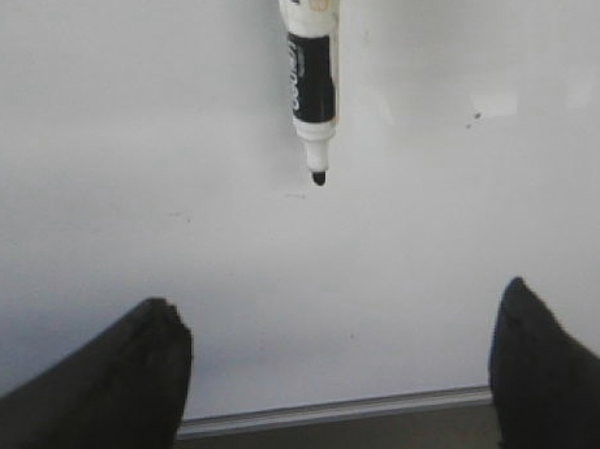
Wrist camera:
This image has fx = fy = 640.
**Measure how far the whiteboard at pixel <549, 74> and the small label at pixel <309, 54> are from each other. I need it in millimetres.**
About 95 mm.

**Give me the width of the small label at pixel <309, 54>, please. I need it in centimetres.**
About 1.2 cm.

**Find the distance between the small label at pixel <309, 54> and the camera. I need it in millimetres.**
About 180 mm.

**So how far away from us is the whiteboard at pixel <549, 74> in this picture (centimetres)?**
About 22.6 cm.

